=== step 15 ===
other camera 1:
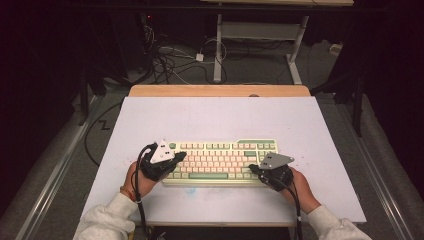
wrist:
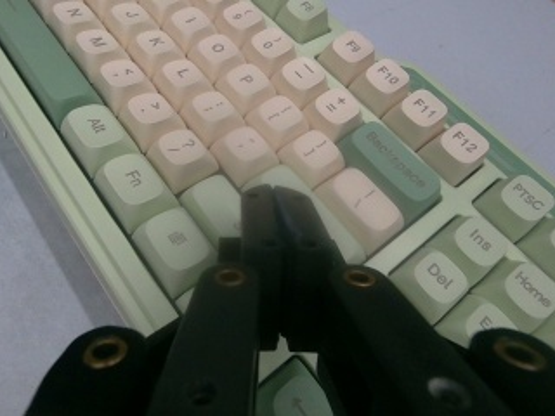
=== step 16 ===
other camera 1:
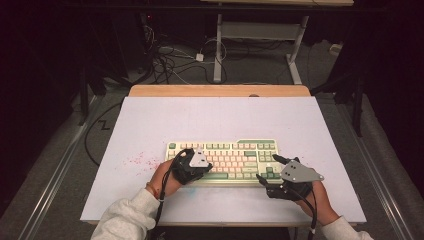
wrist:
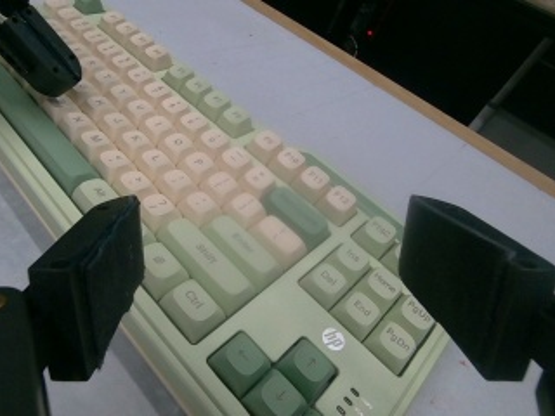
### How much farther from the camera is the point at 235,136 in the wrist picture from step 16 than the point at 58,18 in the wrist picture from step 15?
101 mm

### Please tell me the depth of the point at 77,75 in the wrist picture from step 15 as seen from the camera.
124 mm

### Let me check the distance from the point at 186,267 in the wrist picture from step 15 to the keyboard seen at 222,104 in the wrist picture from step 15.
61 mm

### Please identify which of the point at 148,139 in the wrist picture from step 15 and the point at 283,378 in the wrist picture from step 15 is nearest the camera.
the point at 283,378 in the wrist picture from step 15

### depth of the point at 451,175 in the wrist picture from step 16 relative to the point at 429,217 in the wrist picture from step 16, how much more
263 mm

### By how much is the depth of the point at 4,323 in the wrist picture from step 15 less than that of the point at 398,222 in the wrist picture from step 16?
121 mm

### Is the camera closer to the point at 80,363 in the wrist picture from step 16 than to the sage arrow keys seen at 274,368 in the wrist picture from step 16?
yes

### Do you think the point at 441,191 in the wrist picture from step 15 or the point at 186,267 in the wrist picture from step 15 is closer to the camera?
the point at 186,267 in the wrist picture from step 15

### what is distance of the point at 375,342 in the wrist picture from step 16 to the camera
166 mm

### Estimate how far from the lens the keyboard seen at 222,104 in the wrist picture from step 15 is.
130 mm

